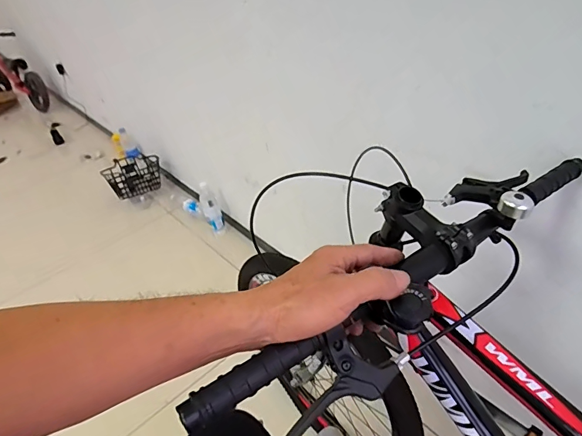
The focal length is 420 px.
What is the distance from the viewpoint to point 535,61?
0.586 meters

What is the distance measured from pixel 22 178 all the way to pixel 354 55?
2341 millimetres

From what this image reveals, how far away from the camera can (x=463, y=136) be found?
0.692 meters

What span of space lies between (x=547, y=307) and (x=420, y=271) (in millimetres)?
418

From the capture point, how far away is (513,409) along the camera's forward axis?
928mm

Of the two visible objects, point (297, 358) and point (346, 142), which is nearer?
point (297, 358)

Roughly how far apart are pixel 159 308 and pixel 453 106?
0.580 metres

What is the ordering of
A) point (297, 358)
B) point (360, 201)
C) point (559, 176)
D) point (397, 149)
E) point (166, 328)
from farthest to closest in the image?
point (360, 201), point (397, 149), point (559, 176), point (297, 358), point (166, 328)

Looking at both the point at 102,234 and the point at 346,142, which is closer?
the point at 346,142

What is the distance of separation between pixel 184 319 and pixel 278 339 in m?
0.073

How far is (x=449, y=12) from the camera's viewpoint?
0.601m

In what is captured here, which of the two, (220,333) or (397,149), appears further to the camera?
(397,149)

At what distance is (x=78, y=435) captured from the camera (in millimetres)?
1051

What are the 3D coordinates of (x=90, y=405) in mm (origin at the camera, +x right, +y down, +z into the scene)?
(-139, 131, 302)

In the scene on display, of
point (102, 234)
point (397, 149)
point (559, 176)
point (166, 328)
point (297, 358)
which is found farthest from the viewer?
point (102, 234)

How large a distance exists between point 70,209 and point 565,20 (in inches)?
87.01

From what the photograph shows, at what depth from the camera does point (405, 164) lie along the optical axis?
30.21 inches

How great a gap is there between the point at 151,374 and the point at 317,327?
12.5cm

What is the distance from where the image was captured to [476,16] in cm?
59.3

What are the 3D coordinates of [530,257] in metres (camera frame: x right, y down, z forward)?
(0.405, 0.067, 0.676)

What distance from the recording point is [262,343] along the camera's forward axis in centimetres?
33.2

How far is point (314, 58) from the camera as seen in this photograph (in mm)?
961

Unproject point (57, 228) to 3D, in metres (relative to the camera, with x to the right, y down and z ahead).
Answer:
(-1.022, 0.045, 1.907)
